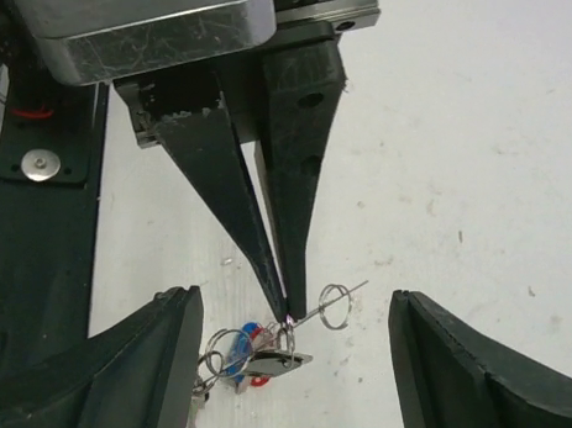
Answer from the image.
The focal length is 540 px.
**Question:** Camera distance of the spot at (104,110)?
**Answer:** Roughly 49.4cm.

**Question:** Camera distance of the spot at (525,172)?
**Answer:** Roughly 59.7cm.

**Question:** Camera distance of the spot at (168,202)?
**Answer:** Roughly 47.4cm.

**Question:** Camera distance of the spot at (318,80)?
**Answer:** Roughly 14.5cm.

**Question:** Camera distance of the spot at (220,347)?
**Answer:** Roughly 43.7cm.

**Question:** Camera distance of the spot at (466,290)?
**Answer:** Roughly 51.8cm.

